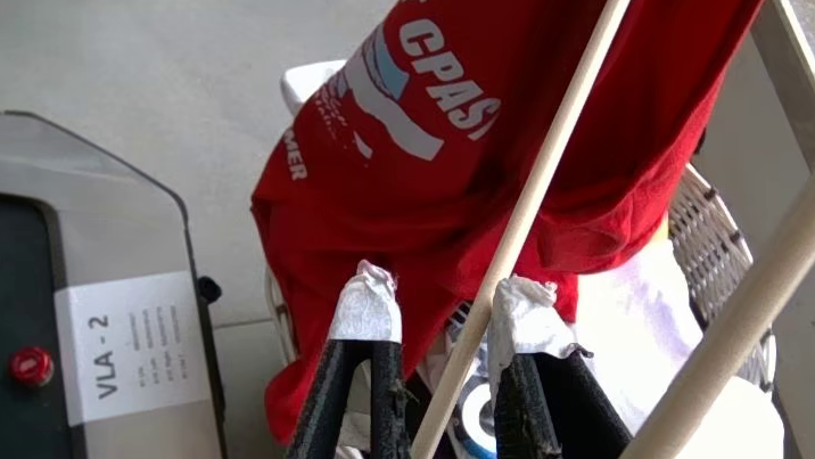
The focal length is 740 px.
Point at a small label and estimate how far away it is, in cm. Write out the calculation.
Pixel: (133, 357)
Opposite edges: (61, 358), (200, 336)
Size in pixels = √((200 − 61)² + (358 − 336)²) = 141 px
Real size ≈ 9.9 cm
Distance from the camera = focal length × real size / size in pixels = 740 × 9.9 / 141 = 52.0 cm
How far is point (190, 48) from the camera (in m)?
0.93
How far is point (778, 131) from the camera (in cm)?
77.1
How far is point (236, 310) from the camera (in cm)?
82.9
